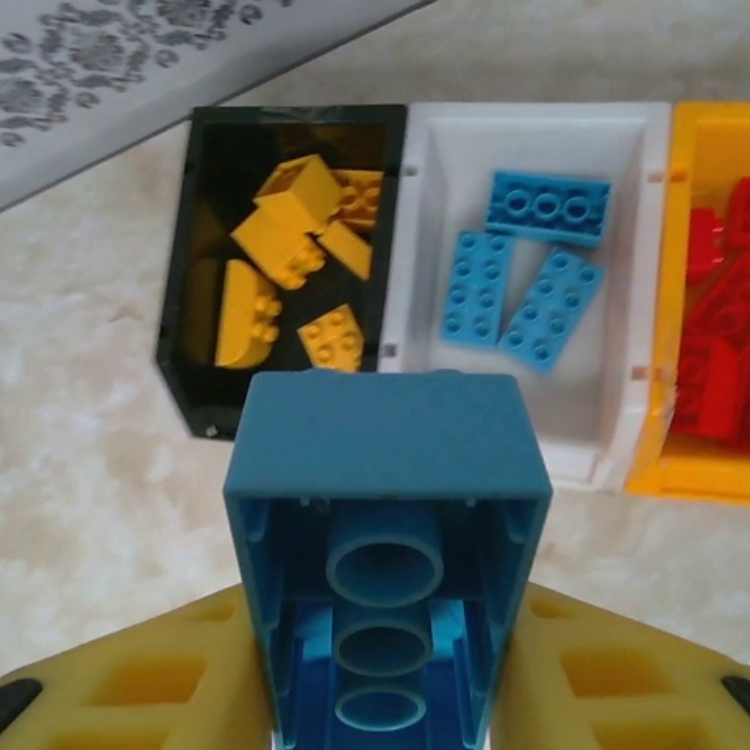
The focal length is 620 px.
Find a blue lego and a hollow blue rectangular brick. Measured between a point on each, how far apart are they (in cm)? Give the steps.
Blue lego: pixel (389, 496), depth ≈ 5.9 cm
Hollow blue rectangular brick: pixel (566, 285), depth ≈ 33.1 cm
Gap in the image plane ≈ 12.0 cm
Depth gap = 33.1 - 5.9 = 27.2 cm
Straight-line distance = √(gap in the image plane² + depth gap²) = √(12.0² + 27.2²) = 29.7 cm
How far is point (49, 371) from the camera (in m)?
0.430
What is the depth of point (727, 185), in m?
0.314
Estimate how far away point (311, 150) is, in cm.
34.3
